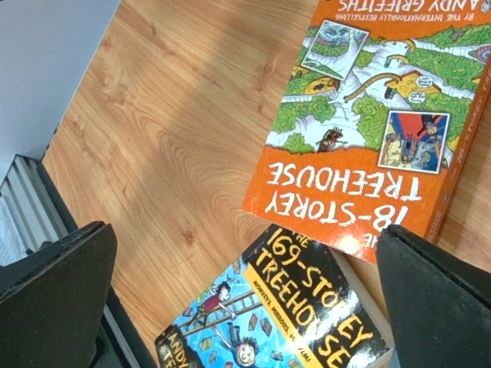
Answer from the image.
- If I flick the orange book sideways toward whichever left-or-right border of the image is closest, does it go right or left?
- Right
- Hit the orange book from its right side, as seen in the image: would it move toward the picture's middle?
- Yes
